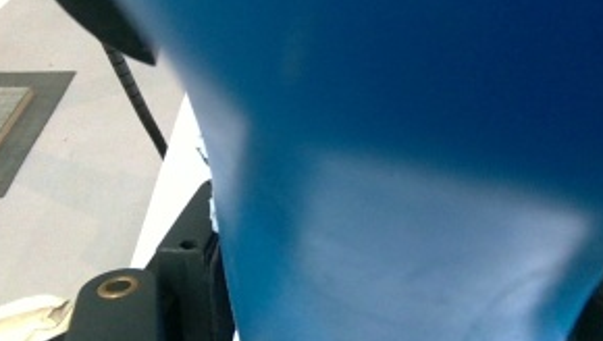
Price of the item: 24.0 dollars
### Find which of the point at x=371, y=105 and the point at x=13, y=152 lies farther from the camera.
That's the point at x=13, y=152.

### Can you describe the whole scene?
A smooth, shiny blue object is very close to the camera and out of focus, with a paler patch on its lower part. To the left are a black part with a brass-coloured ring, a dark cable and a white edge. Beyond them is a pale grey surface with a dark-bordered shape at the far left and something cream-coloured in the lower corner.

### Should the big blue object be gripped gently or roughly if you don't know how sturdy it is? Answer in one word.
Gently

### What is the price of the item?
The item's price is 24.0 dollars.

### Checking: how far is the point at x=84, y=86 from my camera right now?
Its depth is about 144 cm.

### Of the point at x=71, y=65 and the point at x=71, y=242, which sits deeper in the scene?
I think the point at x=71, y=65.

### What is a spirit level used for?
A spirit level is used to check whether a surface is perfectly horizontal or vertical.

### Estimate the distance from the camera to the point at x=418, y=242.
6 cm.

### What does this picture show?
A large, blurry blue object fills most of the view, with black gripper-like parts at the edges and a pale surface on the left.

